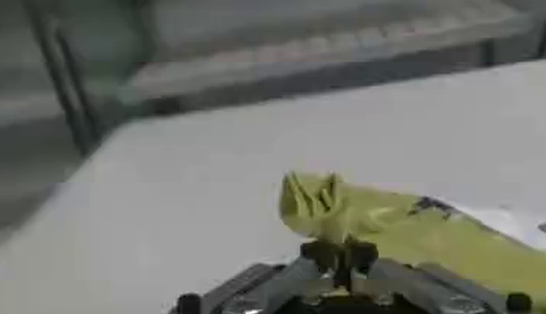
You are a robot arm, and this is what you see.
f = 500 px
In this photo, of pixel column 180, row 14 and pixel column 507, row 177, the more distant one is pixel column 180, row 14.
Of the two, pixel column 528, row 228 and pixel column 445, row 157, the one nearest the camera is pixel column 528, row 228.
The distance between the lens and pixel column 311, row 65 is 103.9cm.
